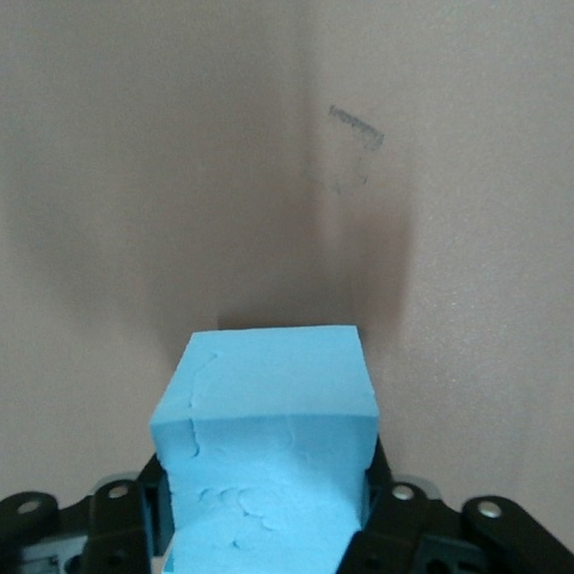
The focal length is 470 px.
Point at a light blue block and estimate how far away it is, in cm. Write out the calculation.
Pixel: (266, 419)
Opposite edges: (157, 450), (373, 450)
Apparent span = 373 - 157 = 216 px
Actual span ≈ 5.6 cm
Depth = focal length · actual span / apparent span = 470 · 5.6 / 216 = 12.2 cm
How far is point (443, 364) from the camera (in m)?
0.17
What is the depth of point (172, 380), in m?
0.13
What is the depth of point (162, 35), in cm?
14.6
